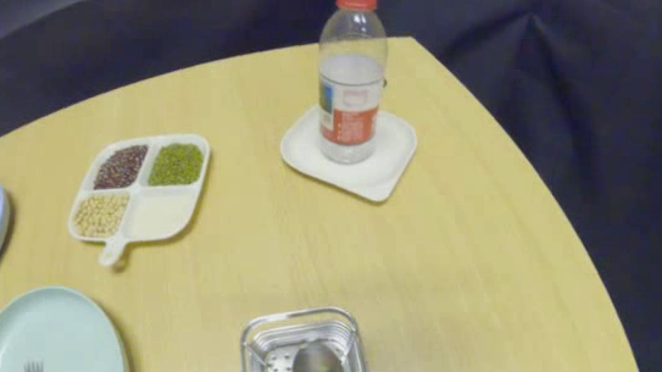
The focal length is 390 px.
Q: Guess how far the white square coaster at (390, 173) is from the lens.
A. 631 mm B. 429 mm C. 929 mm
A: B.
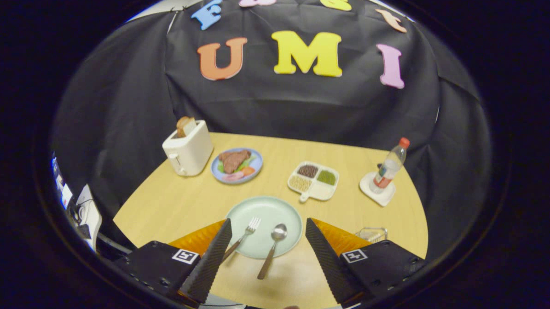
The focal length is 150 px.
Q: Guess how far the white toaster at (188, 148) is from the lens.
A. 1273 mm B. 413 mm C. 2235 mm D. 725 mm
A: B.
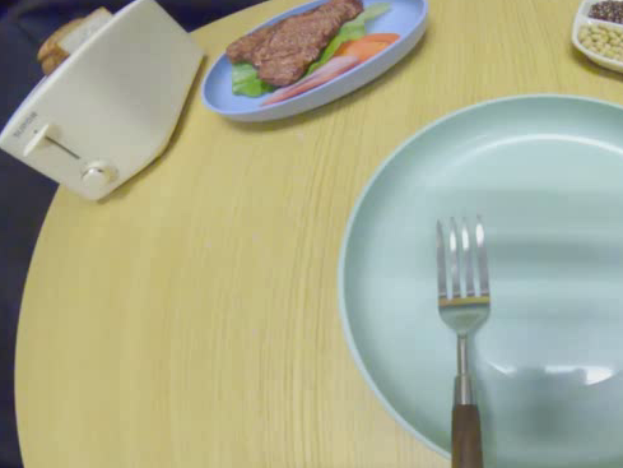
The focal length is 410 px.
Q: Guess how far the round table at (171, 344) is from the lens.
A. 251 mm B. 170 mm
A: A.
